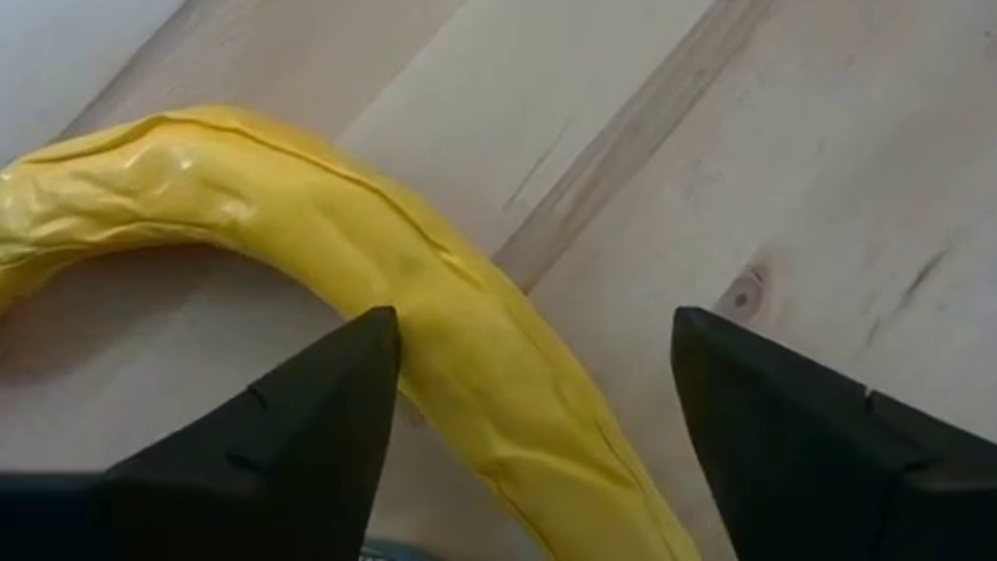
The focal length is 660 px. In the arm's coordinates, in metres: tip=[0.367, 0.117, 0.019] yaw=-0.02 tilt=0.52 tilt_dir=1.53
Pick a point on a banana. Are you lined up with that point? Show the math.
Banana: at (331, 284)
Where the gripper would land: (538, 331)
Gap right in the image ≈ -0.035 m
Gap up in the image ≈ 0.008 m
Image right, in the arm's axes = (cos(yaw), sin(yaw)) = (cos(-0.02), sin(-0.02)) = (1.000, -0.020)
Image up, in the arm's axes = (-sin(yaw), cos(yaw)) = (0.020, 1.000)
Move = gap right × image right + gap up × image up = -0.035 × (1.000, -0.020) + 0.008 × (0.020, 1.000) = (-0.035, 0.009) m
Goal = tip + move = (0.367, 0.117) + (-0.035, 0.009) = (0.332, 0.126) m
Length of the move = √((-0.035)² + 0.009²) = 0.036 m
Lined up (within 0.02 m)? 0.036 ≥ 0.02, so no
